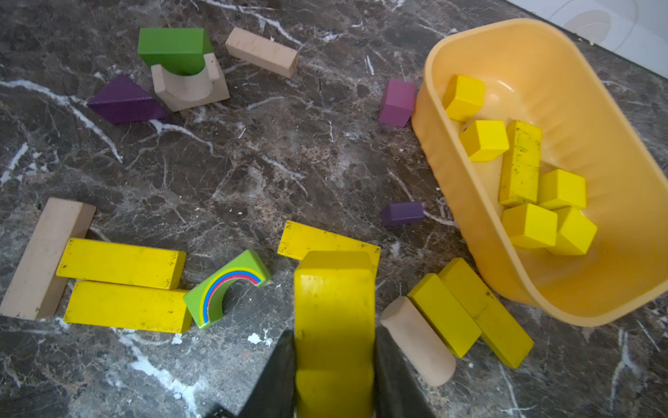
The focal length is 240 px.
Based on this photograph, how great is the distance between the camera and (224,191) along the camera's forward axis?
234 mm

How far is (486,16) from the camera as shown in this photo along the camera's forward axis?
1.039ft

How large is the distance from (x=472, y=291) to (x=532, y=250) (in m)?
0.085

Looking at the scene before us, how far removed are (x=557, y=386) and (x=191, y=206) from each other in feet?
1.221

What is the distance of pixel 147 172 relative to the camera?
0.759 ft

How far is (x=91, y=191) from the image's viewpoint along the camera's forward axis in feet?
0.731

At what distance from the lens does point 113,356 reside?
7.71 inches

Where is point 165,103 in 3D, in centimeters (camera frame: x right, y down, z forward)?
(-16.7, -9.7, 23.4)

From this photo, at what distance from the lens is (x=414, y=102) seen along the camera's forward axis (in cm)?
23.9

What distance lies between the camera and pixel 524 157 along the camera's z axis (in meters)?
0.249

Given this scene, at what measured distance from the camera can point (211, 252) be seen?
0.220 metres

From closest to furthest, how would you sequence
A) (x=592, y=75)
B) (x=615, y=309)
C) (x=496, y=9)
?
(x=615, y=309)
(x=592, y=75)
(x=496, y=9)

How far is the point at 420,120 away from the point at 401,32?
139mm

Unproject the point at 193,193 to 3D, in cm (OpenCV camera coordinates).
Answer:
(-13.6, -1.4, 23.1)

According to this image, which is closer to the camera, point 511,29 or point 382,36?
point 511,29

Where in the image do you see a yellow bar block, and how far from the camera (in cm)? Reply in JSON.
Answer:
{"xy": [333, 307], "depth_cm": 8.2}

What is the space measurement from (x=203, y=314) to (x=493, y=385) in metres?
0.255

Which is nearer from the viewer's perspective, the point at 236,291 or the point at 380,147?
the point at 236,291

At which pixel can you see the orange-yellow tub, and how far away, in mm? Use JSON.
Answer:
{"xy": [603, 105], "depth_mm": 219}
